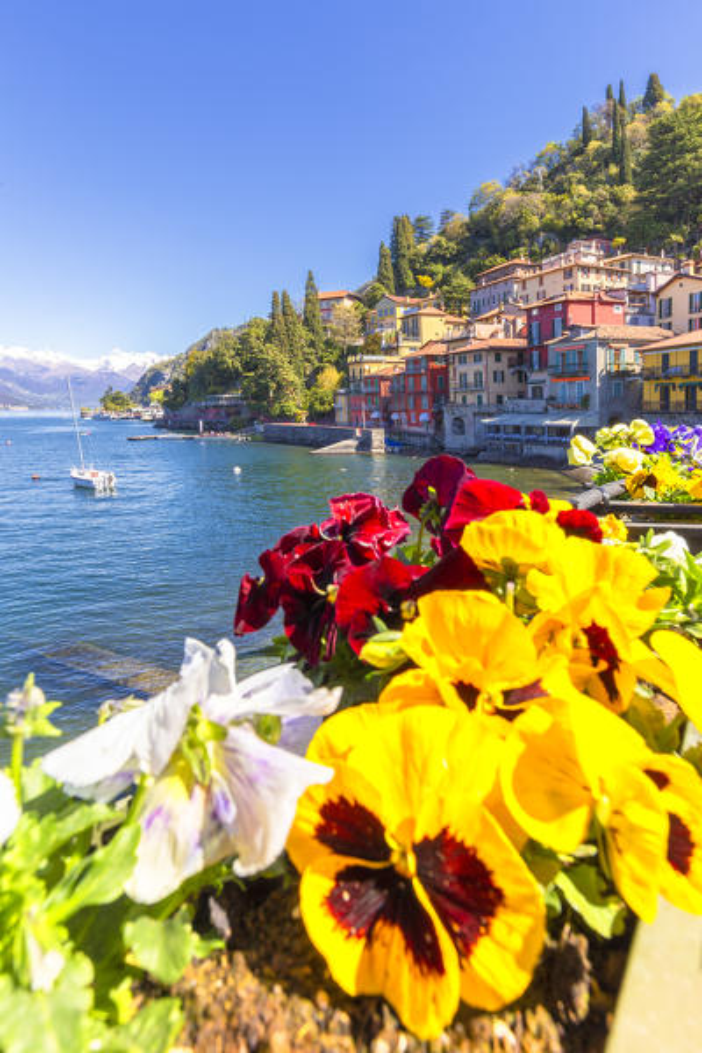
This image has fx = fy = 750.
Find the distance between the spot at (423,809) and the camera. Use centimetres. -> 16.0 centimeters
Would the yellow pansy flower @ (415,867) be more than 39 centimeters from the camera in this shot? Return a boolean. -> false
How far does the white pansy flower @ (227,766) lie from the point of view of this shot? Use centimetres. -> 16.0 centimeters
Could you estimate how far the spot at (204,825) is from the camera? Use centimetres. -> 16.0 centimeters
the spot at (513,897) further than 11 centimeters from cam
Return a boolean. -> true
